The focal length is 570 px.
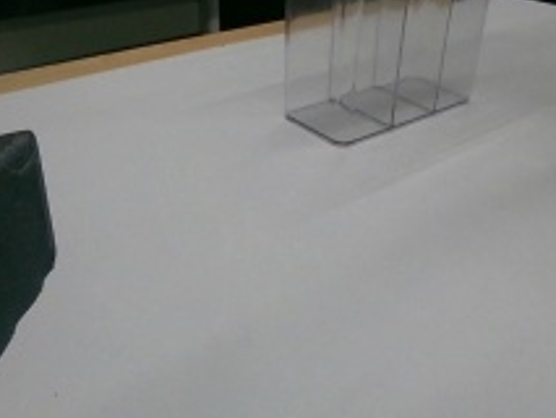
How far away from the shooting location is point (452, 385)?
0.194 meters

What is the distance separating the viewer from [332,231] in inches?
10.57

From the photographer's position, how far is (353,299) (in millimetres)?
230

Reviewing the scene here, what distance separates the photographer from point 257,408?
0.187m

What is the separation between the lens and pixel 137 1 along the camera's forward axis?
158.1cm

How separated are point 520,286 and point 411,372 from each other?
7.0 centimetres

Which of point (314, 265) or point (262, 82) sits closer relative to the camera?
point (314, 265)

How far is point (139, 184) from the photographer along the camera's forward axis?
304mm

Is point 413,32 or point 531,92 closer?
point 413,32

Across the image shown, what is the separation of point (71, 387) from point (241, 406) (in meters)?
0.057

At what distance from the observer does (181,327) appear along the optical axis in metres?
0.217

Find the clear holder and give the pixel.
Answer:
(385, 37)

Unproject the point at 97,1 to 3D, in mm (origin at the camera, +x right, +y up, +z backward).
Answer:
(-554, 640, -1715)

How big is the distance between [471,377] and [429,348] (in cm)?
1.8

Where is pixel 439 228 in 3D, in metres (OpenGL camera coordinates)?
(0.078, -0.009, -0.271)

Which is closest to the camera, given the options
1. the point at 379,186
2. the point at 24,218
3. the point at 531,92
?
the point at 24,218

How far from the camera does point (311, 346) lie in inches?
8.22
